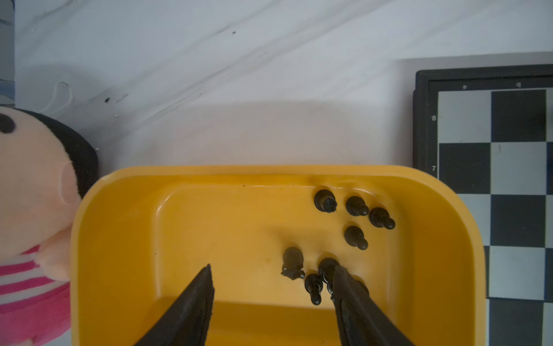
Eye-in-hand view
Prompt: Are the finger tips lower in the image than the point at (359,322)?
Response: No.

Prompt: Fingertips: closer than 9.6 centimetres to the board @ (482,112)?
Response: No.

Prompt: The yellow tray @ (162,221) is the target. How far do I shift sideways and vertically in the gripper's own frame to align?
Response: Left 10.4 centimetres and down 3.8 centimetres.

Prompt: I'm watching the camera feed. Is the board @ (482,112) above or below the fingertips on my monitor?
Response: Above.

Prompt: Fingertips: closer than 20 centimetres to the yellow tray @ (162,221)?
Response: Yes.

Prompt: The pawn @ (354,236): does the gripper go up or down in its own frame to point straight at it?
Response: Down.

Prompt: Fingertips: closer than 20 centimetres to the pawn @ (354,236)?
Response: Yes.

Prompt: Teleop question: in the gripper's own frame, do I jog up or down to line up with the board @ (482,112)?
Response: Up.

